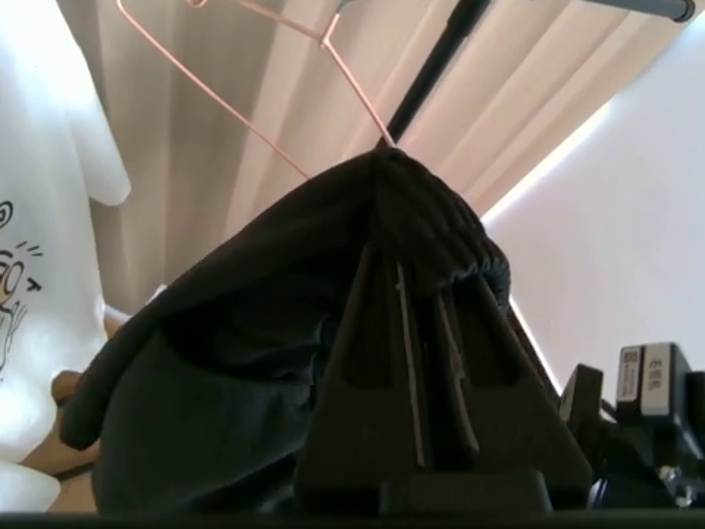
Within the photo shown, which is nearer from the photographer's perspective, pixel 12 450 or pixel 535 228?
pixel 12 450

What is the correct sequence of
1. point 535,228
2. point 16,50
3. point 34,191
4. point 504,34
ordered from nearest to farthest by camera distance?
point 16,50 < point 34,191 < point 504,34 < point 535,228

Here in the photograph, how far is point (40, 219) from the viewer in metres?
0.533

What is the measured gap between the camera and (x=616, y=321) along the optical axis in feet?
4.315

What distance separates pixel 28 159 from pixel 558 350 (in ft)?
4.770

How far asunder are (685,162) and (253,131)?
3.352 feet

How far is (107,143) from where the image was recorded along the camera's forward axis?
59.0cm

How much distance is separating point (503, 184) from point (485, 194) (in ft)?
0.207

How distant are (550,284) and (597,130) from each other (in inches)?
18.90

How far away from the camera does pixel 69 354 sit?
2.560ft

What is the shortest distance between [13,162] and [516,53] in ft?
2.792

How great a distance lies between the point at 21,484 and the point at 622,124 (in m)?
1.464

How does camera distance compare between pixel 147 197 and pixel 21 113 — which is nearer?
pixel 21 113

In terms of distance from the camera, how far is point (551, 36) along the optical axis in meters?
0.913

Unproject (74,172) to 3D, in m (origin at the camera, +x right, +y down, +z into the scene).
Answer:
(-0.315, -0.105, 0.565)

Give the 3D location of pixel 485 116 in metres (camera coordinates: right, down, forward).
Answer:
(0.314, -0.343, 1.091)

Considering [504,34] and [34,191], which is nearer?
[34,191]

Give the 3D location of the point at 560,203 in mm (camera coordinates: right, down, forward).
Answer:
(639, -187, 1417)

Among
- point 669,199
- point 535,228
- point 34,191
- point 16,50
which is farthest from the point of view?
point 535,228

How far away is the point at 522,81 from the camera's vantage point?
102.0cm

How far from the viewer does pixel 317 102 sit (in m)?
0.864

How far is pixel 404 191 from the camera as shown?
11.4cm

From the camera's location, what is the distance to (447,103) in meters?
0.992
